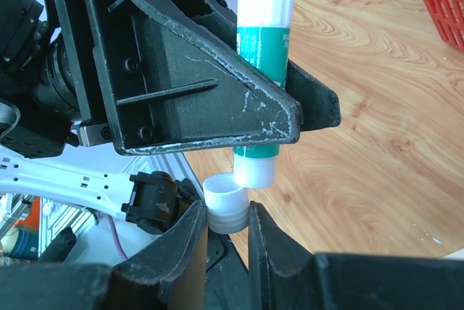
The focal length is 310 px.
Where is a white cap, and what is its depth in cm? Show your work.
Pixel: (226, 195)
Opposite edges: (223, 173), (231, 232)
Apparent size = √((231 − 223)² + (232 − 173)²) = 60 px
Real size ≈ 2.7 cm
Depth = focal length × real size / apparent size = 310 × 2.7 / 60 = 13.9 cm
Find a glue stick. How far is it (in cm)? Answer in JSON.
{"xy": [264, 14], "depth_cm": 10.2}
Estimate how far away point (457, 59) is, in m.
0.39
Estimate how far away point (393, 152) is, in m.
0.40
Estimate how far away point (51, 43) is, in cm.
18.7
